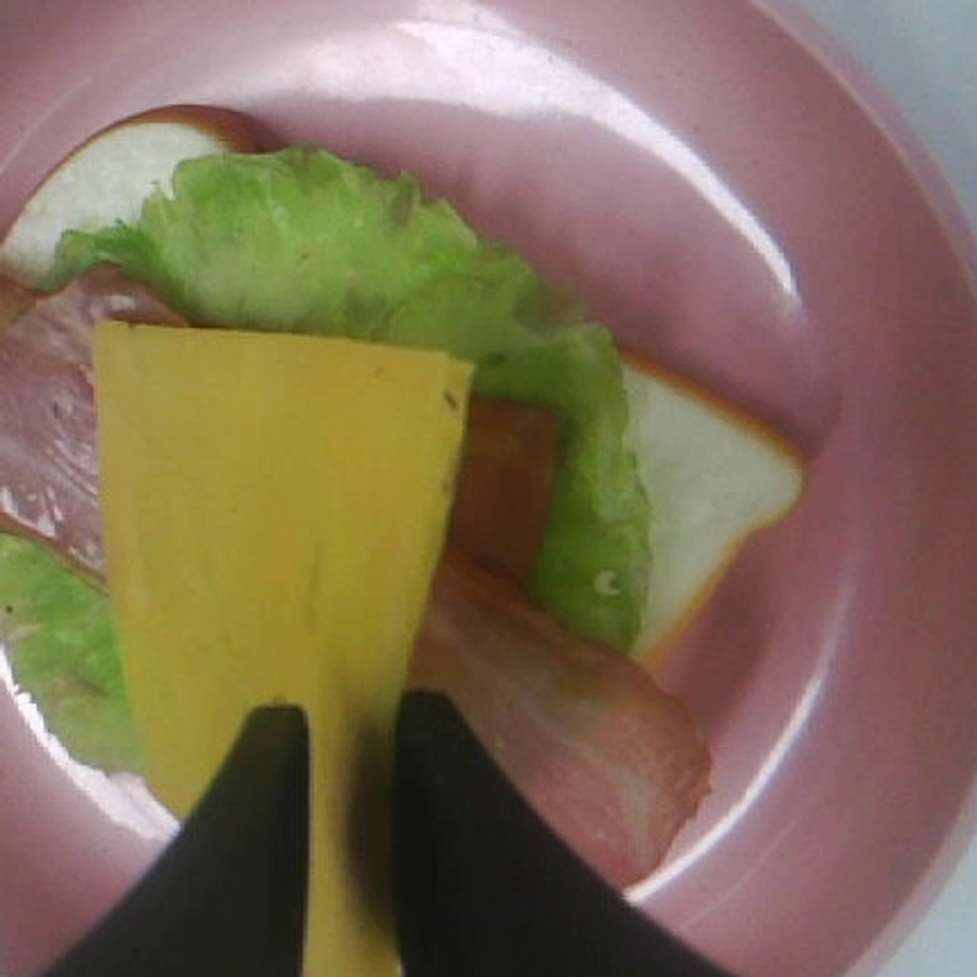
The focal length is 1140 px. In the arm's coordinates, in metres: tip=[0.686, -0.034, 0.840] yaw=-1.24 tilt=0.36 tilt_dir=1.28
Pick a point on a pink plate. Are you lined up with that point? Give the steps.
Pink plate: pixel (684, 158)
Spot straight below the gripper: (419, 650)
Error right in the picture ≈ 0.033 m
Error up in the picture ≈ 0.072 m
Picture right, in the arm's axes = (cos(yaw), sin(yaw)) = (cos(-1.24), sin(-1.24)) = (0.325, -0.946)
Picture up, in the arm's axes = (-sin(yaw), cos(yaw)) = (0.946, 0.325)
Move = error right × picture right + error up × picture up = 0.033 × (0.325, -0.946) + 0.072 × (0.946, 0.325) = (0.079, -0.008) m
Target = tip + move = (0.686, -0.034) + (0.079, -0.008) = (0.765, -0.042) m
Distance to move = √(0.079² + (-0.008)²) = 0.079 m
Lined up (within 0.02 m)? 0.079 ≥ 0.02, so no
